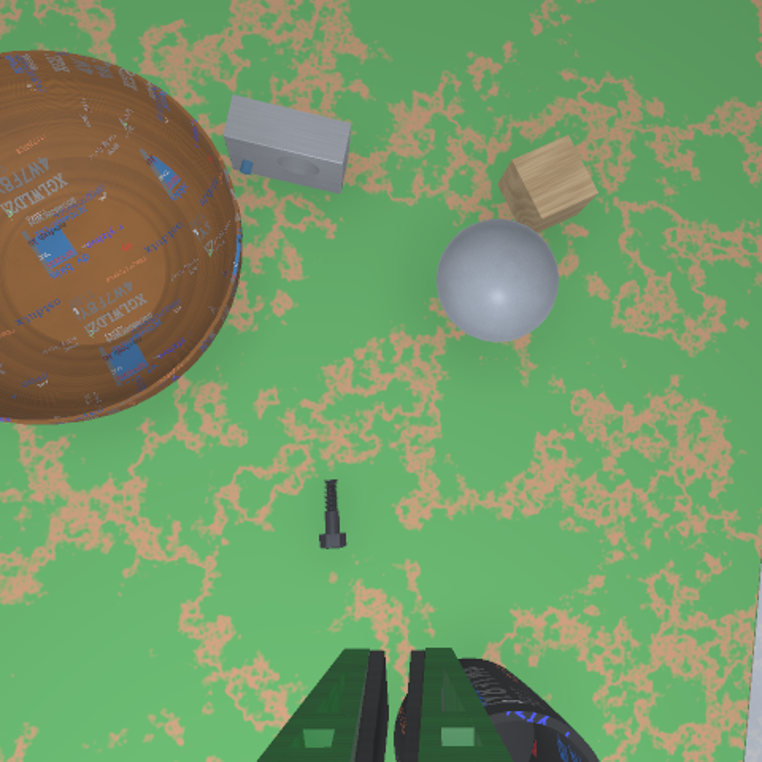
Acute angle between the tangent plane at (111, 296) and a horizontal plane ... 0°
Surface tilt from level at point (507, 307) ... 38°
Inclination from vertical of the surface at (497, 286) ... 68°
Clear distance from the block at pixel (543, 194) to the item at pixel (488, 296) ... 1.0cm
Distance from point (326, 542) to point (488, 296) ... 15.6cm
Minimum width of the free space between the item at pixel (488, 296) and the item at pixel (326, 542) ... 10.6cm
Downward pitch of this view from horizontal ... 82°
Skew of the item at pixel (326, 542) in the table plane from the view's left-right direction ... 88°
